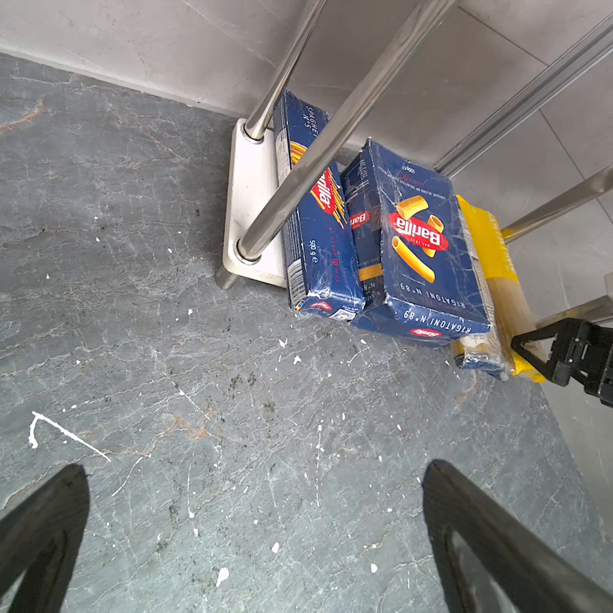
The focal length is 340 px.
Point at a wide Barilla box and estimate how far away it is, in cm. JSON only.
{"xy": [419, 277], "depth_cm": 35.4}
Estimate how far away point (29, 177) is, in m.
0.34
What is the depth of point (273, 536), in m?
0.31
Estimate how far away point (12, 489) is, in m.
0.24
